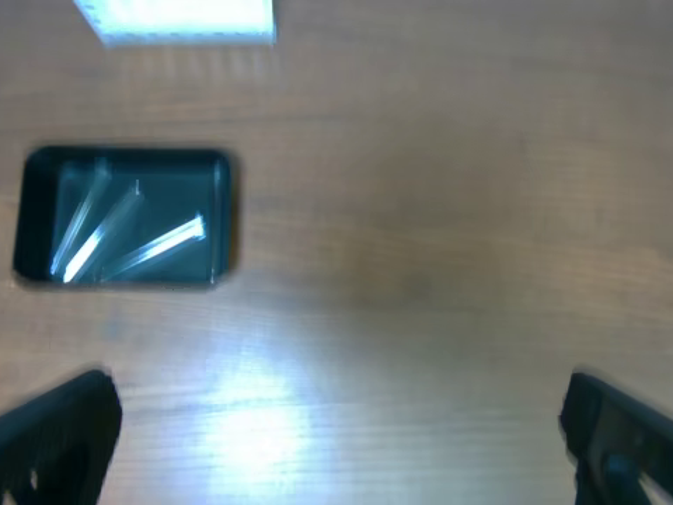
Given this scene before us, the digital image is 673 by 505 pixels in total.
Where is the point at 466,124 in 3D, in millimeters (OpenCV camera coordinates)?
(139, -137, 491)

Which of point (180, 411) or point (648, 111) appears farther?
point (648, 111)

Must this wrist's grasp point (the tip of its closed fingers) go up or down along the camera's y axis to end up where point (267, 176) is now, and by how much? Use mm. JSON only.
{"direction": "up", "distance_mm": 108}

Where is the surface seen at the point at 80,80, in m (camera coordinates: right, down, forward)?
(-0.262, -0.176, 0.471)

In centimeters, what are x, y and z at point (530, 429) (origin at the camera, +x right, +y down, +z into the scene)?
(18.6, 17.0, 43.6)

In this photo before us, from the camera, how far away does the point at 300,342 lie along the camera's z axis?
43.5cm

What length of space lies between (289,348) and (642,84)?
0.488 m

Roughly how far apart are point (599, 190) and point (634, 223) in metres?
0.051

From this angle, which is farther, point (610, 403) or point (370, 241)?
point (370, 241)

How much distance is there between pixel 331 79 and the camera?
19.29 inches

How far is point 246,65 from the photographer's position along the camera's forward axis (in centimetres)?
48.6

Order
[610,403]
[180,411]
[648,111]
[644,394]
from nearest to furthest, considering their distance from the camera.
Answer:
[610,403] → [180,411] → [644,394] → [648,111]

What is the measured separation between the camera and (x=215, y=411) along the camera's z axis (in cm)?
41.9

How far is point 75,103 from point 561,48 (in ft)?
1.733

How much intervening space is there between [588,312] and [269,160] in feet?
1.173

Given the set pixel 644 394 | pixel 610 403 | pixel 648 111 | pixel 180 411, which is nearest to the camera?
pixel 610 403

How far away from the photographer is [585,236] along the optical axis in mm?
477

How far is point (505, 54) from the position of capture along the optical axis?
1.674 ft

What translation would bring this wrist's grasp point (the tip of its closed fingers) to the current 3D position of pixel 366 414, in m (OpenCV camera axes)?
(0.028, 0.120, 0.329)

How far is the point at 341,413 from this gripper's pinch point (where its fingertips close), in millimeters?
348

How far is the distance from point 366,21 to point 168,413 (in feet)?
1.475

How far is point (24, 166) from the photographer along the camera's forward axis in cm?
41.7

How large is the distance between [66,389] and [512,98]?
51.8 centimetres

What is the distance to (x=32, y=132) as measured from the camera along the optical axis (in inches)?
18.02

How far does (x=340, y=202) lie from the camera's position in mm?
464

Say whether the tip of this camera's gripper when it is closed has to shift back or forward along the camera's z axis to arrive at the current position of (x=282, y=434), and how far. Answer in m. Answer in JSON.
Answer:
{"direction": "forward", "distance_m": 0.320}

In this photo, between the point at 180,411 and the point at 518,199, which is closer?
the point at 180,411
